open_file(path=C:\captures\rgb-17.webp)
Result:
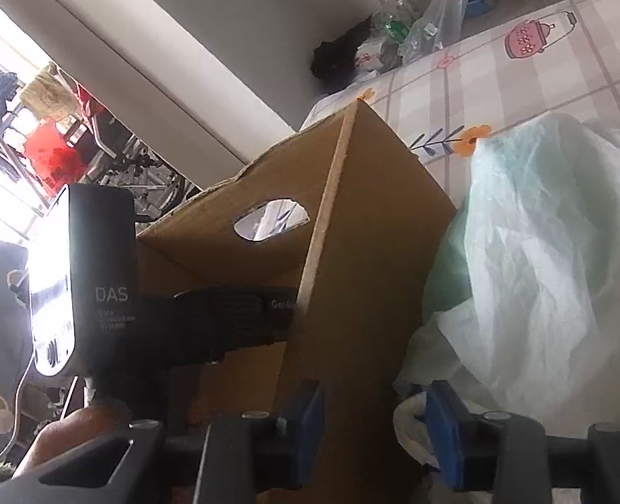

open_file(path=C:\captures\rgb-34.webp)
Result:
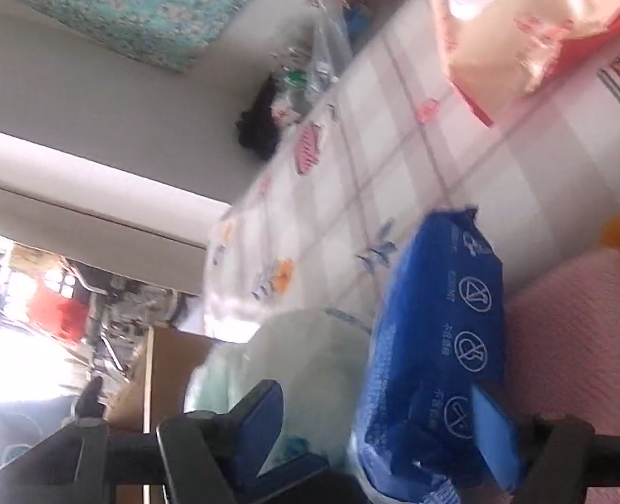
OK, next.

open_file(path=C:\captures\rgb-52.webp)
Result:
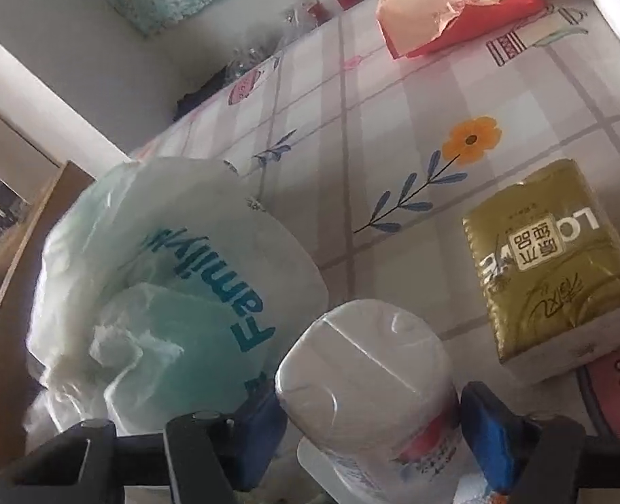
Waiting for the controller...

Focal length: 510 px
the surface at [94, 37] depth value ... 182.7 centimetres
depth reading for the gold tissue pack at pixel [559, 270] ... 15.9 centimetres
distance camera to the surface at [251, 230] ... 29.4 centimetres
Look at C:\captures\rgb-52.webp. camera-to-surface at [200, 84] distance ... 219.9 centimetres
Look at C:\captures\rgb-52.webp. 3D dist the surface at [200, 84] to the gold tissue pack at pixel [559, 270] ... 225.9 centimetres
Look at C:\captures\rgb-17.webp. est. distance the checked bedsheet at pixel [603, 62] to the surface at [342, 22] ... 205.7 centimetres
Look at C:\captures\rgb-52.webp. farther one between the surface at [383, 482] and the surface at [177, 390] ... The surface at [177, 390]
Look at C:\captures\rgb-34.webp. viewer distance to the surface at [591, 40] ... 20.9 centimetres
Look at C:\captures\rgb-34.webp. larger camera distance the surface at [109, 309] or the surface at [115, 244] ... The surface at [109, 309]
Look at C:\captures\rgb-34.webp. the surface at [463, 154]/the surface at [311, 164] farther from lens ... The surface at [311, 164]
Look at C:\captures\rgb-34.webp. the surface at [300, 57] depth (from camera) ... 200.8 centimetres
